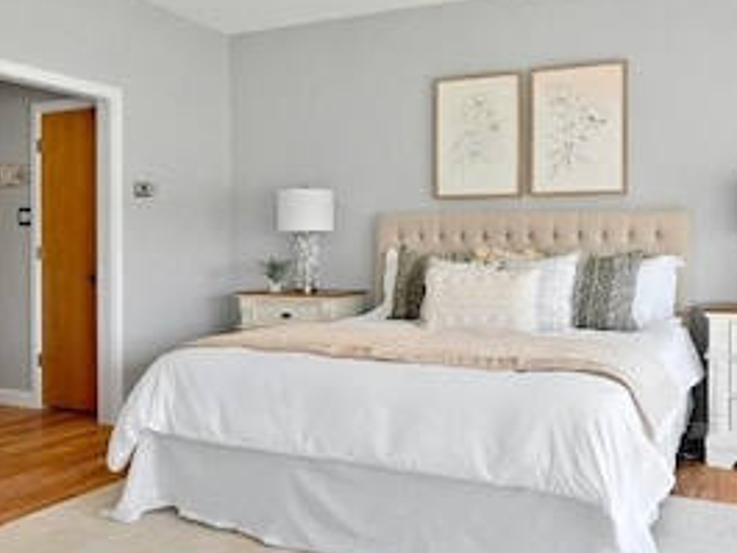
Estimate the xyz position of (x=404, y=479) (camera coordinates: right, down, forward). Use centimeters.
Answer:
(14, 68, 246)

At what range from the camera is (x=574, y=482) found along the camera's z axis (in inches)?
81.7

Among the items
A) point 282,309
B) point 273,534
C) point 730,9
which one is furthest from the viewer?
point 282,309

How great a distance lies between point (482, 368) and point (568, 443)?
435 mm

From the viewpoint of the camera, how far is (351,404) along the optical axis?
2.49m

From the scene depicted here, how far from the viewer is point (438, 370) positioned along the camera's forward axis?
247cm

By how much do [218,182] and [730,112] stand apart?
3489 mm

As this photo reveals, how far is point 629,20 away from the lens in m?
4.07

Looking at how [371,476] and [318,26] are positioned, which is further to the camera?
[318,26]

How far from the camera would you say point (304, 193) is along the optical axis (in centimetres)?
477

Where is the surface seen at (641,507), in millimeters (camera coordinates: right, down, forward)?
(821, 683, 2126)

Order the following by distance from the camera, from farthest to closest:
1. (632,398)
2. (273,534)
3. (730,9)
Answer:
(730,9), (273,534), (632,398)

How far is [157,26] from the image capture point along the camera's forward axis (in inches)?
190

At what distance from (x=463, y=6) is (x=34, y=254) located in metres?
3.46

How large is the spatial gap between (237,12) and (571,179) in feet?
8.25

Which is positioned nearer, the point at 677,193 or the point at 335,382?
the point at 335,382

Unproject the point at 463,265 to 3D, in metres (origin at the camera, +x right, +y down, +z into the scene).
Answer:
(0.54, -0.07, 3.92)

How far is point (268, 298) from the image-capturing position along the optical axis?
4.83 metres

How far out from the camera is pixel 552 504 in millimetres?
2208

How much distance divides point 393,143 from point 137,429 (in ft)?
8.81

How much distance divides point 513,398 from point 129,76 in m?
3.51

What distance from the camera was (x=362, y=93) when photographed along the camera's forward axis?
16.2 ft
